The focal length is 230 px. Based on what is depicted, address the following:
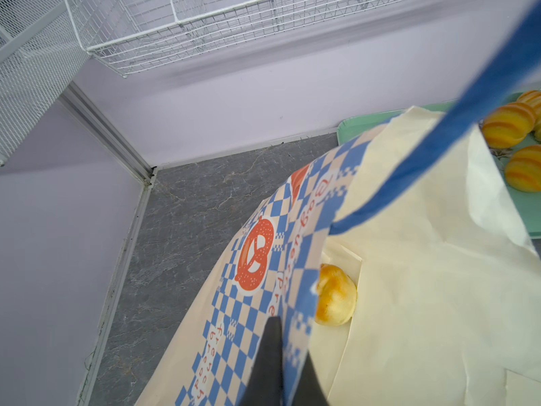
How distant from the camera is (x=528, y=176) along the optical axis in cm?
35.1

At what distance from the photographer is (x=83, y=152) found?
49.4cm

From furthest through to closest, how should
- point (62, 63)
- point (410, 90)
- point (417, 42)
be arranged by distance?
point (410, 90) > point (417, 42) > point (62, 63)

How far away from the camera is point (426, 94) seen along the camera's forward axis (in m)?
0.509

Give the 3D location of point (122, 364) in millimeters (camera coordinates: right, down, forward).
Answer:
(-240, 246, 382)

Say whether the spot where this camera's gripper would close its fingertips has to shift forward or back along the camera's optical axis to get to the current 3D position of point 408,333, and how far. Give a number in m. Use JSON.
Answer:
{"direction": "forward", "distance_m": 0.168}

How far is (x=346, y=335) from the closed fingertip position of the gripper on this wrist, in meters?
0.243

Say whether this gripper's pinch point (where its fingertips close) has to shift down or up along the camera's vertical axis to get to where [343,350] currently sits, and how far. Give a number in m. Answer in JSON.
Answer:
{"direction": "down", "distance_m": 0.124}

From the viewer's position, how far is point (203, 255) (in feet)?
1.484

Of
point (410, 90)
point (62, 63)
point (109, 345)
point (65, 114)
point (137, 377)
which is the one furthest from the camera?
point (410, 90)

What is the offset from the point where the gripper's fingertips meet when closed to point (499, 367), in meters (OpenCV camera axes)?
(0.226, 0.103, 0.125)

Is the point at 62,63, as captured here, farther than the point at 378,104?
No

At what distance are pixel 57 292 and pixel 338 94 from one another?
2.148 feet

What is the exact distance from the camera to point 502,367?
8.63 inches

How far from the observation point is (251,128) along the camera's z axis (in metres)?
0.568

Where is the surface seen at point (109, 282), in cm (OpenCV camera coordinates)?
(-35.0, 16.0, 51.0)

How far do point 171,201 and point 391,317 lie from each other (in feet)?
1.600

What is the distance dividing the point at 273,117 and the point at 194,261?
0.349 metres

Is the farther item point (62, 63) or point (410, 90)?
point (410, 90)

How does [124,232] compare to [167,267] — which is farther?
[124,232]

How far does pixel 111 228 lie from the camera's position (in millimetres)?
535

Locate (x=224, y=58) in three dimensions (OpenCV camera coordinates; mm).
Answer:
(-89, -265, 446)

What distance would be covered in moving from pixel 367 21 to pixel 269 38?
181mm

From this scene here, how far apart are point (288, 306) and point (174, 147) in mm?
608

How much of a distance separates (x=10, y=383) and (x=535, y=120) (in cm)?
94.1

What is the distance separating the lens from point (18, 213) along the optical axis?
0.378 m

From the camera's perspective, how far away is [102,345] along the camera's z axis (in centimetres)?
40.9
